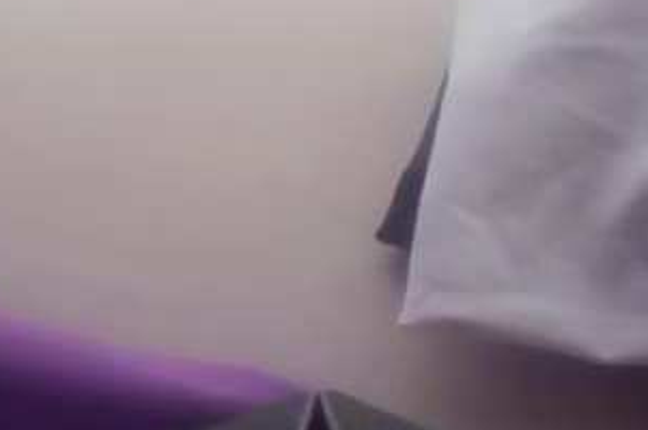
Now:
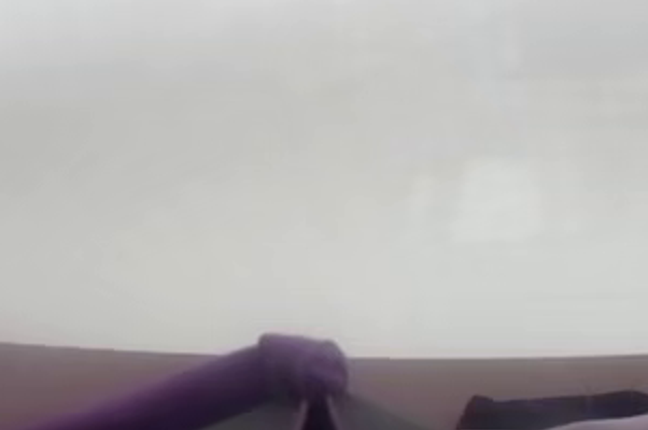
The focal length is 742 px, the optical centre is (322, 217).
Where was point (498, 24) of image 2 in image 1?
out of view
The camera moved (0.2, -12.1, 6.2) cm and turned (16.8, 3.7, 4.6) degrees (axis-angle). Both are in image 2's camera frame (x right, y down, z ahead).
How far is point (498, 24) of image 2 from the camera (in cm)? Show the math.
Same point in image 1: out of view, so can't triangulate
Depth by eye ≈ 34.3 cm
